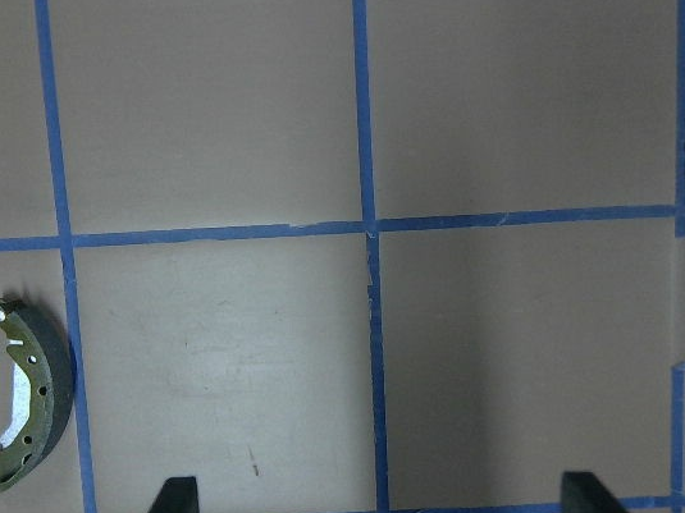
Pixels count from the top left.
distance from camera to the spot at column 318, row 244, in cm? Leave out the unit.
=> 47
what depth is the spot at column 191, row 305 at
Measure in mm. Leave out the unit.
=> 469
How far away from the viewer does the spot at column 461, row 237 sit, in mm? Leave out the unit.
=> 468
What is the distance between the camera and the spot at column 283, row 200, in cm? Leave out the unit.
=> 46
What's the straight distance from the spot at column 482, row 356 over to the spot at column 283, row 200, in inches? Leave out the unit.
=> 8
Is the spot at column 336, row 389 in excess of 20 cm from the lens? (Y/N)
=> Y
